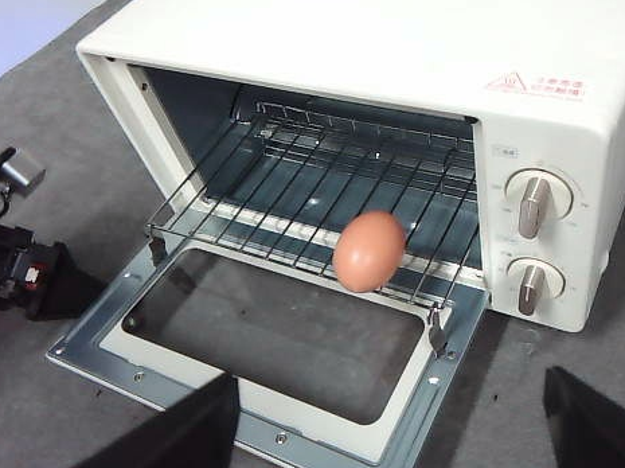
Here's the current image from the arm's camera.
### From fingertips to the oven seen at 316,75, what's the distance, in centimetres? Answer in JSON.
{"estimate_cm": 26.0}

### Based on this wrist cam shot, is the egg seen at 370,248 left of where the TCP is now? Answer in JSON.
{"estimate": true}

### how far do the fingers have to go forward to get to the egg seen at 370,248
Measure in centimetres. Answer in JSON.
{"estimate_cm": 27.0}

